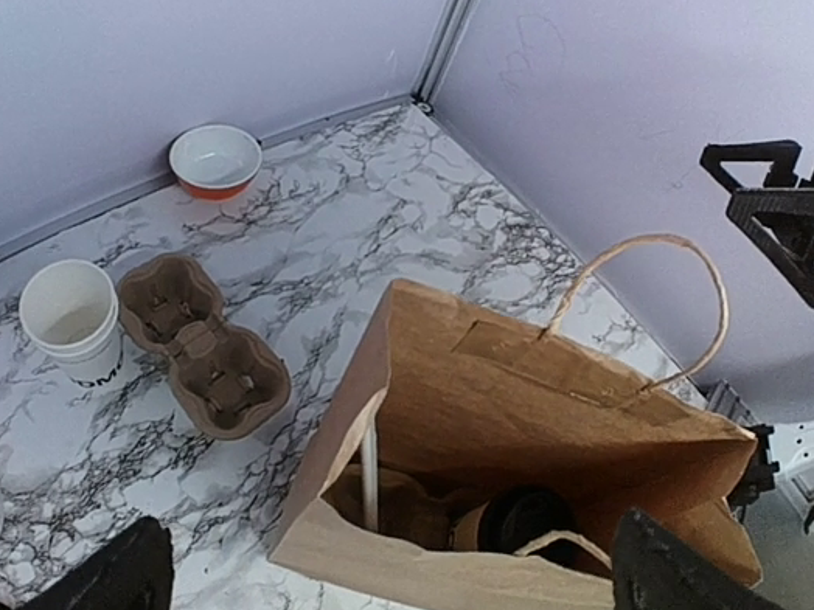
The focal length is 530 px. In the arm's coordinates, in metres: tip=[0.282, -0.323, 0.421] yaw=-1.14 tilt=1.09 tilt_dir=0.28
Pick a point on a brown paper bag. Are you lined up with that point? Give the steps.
Brown paper bag: pixel (488, 402)
Spot straight below the gripper: (268, 593)
Gap right in the picture ≈ 0.126 m
Gap up in the picture ≈ 0.124 m
Picture right, in the arm's axes = (cos(yaw), sin(yaw)) = (cos(-1.14), sin(-1.14)) = (0.418, -0.909)
Picture up, in the arm's axes = (-sin(yaw), cos(yaw)) = (0.909, 0.418)
Move = gap right × picture right + gap up × picture up = 0.126 × (0.418, -0.909) + 0.124 × (0.909, 0.418) = (0.165, -0.063) m
New position = tip + move = (0.282, -0.323) + (0.165, -0.063) = (0.447, -0.386) m
Length of the move = √(0.165² + (-0.063)²) = 0.177 m
Lined up (within 0.02 m)? 0.177 ≥ 0.02, so no
